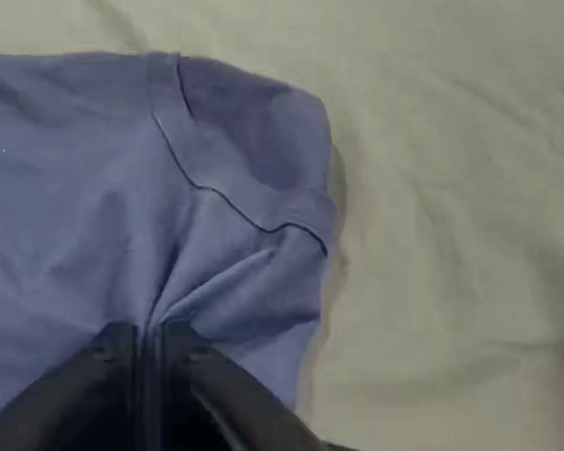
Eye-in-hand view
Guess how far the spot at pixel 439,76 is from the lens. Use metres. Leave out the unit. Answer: 0.273
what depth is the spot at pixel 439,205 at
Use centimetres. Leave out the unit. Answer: 19.3
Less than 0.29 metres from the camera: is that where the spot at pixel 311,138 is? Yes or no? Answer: yes
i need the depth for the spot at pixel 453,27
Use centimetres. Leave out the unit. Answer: 34.3
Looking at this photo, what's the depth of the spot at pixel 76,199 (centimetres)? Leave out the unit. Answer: 14.8
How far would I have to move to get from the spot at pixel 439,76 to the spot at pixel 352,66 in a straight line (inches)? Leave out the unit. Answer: 2.9
